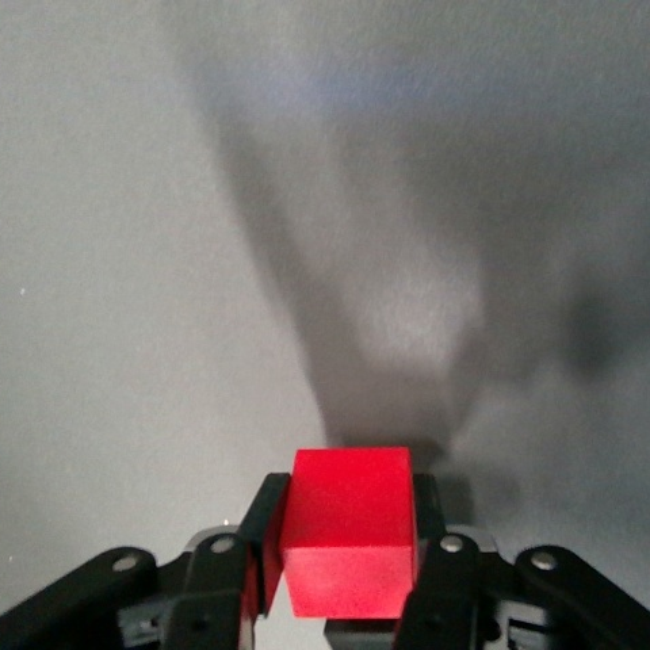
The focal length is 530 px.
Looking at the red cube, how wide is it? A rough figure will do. 3 centimetres
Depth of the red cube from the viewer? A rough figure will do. 13 centimetres
